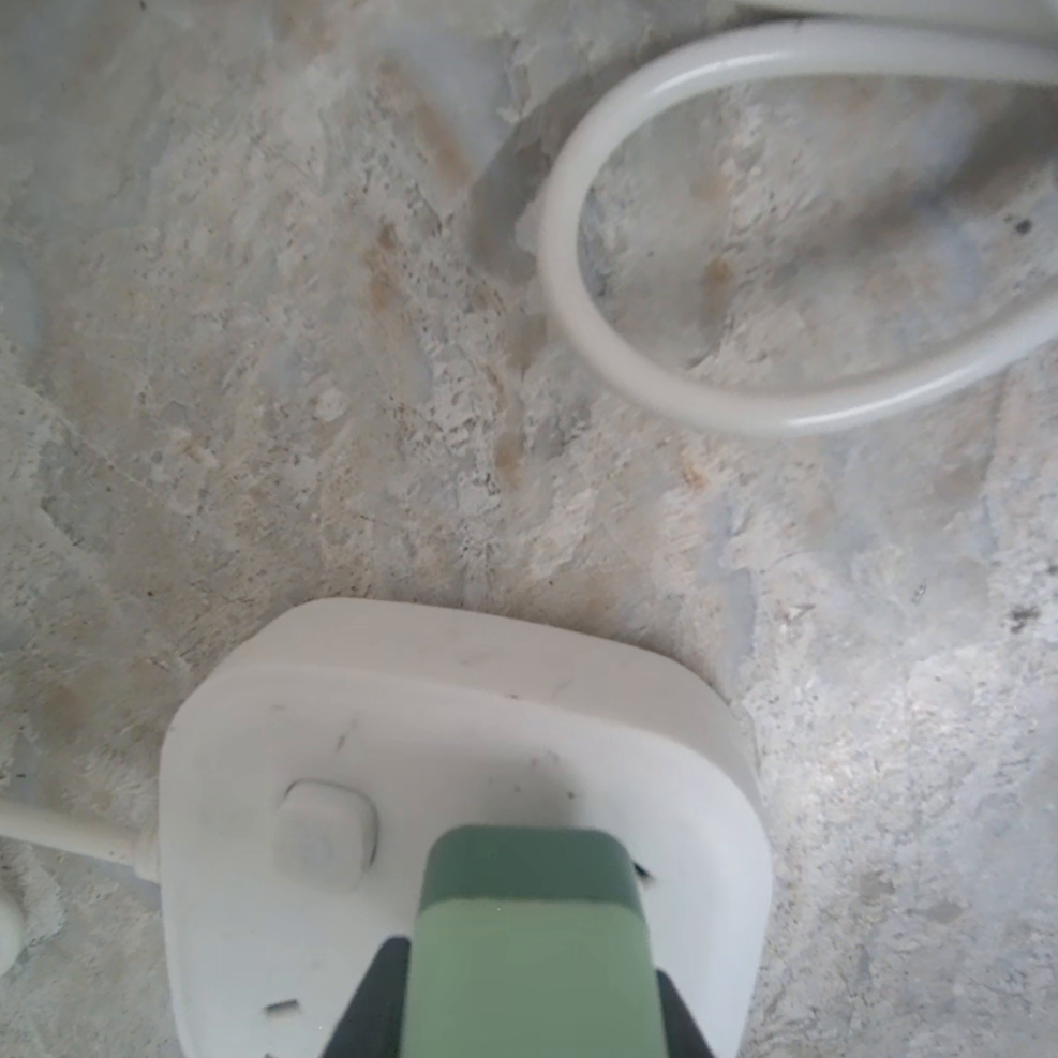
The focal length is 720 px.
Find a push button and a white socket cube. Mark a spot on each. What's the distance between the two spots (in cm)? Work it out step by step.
Push button: pixel (324, 839), depth ≈ 11.0 cm
White socket cube: pixel (458, 705), depth ≈ 10.2 cm
Gap across the image ≈ 2.9 cm
Depth gap = 11.0 - 10.2 = 0.8 cm
Straight-line distance = √(gap across the image² + depth gap²) = √(2.9² + 0.8²) = 3.0 cm
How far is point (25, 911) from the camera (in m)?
0.172
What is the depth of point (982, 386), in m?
0.106
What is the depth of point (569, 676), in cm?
10.9
